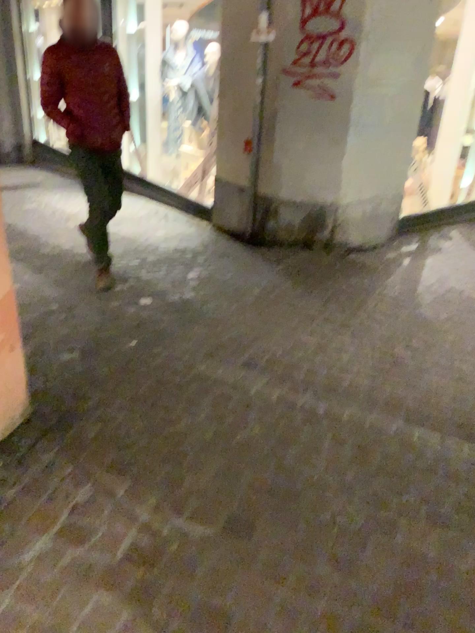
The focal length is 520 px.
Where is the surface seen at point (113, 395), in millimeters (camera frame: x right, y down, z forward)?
(-544, 382, 2291)

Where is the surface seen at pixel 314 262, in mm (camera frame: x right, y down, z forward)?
(648, -397, 4316)

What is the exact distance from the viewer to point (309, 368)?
8.80 ft

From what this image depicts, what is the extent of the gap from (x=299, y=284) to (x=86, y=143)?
1.77 metres

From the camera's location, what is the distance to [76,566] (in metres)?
1.46

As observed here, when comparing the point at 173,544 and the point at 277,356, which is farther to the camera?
the point at 277,356

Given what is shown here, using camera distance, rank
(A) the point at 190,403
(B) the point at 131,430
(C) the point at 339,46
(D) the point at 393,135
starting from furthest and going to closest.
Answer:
(D) the point at 393,135, (C) the point at 339,46, (A) the point at 190,403, (B) the point at 131,430

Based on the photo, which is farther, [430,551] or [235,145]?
[235,145]

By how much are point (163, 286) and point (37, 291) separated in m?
0.84

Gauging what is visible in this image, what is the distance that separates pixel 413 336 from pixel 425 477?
1.34m

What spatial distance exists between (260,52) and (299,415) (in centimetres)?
335

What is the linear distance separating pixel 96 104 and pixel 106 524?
2749mm

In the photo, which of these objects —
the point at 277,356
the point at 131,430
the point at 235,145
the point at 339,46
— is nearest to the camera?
the point at 131,430

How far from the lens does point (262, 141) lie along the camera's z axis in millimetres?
4574

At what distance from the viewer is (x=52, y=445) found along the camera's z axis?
194 cm

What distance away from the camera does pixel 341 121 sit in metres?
4.16

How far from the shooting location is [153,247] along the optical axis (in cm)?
456

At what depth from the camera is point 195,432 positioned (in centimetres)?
208

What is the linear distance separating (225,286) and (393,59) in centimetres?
237

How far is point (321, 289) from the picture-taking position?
376 cm

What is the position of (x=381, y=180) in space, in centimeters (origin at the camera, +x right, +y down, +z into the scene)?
(132, -118, 471)

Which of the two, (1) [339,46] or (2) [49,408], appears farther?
(1) [339,46]

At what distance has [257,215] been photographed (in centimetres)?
482
